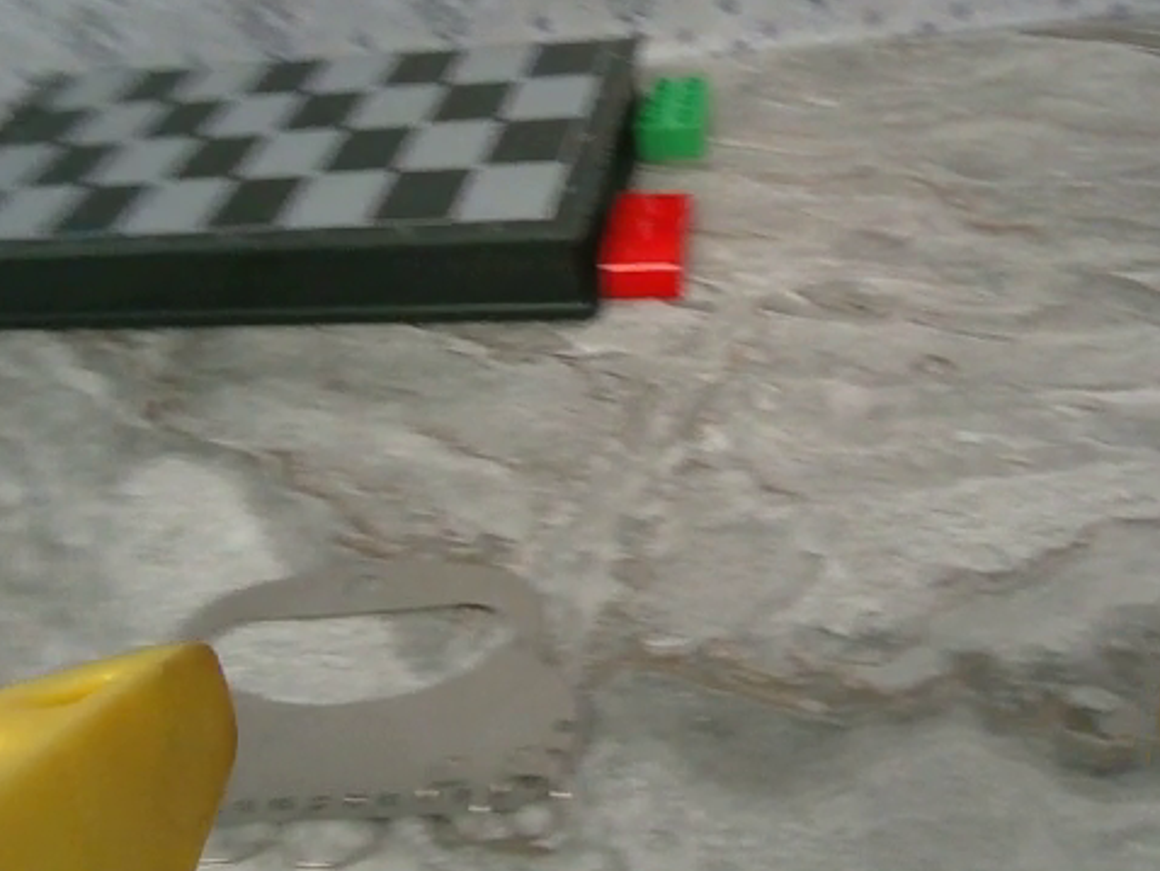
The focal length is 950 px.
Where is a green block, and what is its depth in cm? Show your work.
Pixel: (675, 112)
Opposite edges: (639, 118), (707, 118)
Apparent size = 707 - 639 = 68 px
Actual size ≈ 3.4 cm
Depth = focal length · actual size / apparent size = 950 · 3.4 / 68 = 47.5 cm
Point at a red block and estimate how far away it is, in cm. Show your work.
Pixel: (649, 221)
Opposite edges: (603, 243), (685, 248)
Apparent size = √((685 - 603)² + (248 - 243)²) = 82 px
Actual size ≈ 3.5 cm
Depth = focal length · actual size / apparent size = 950 · 3.5 / 82 = 40.5 cm
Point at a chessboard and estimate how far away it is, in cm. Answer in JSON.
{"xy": [428, 185], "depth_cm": 41.5}
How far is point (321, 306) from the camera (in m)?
0.413
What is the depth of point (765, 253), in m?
0.416
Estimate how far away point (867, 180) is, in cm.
44.9
